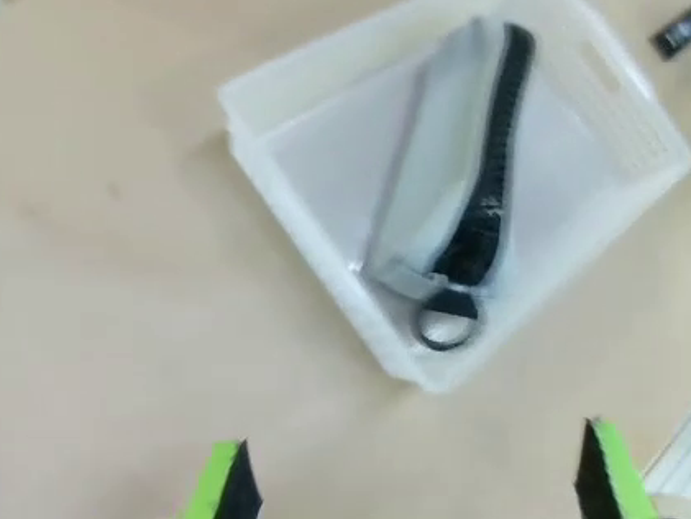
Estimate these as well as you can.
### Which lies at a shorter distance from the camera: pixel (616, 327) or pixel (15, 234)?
pixel (15, 234)

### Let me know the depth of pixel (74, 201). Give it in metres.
0.37

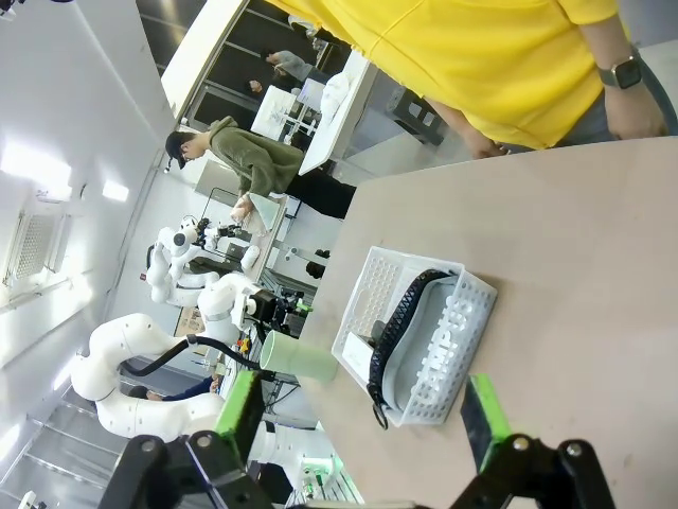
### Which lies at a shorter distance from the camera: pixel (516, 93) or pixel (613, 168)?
pixel (613, 168)

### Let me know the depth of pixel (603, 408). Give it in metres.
0.24

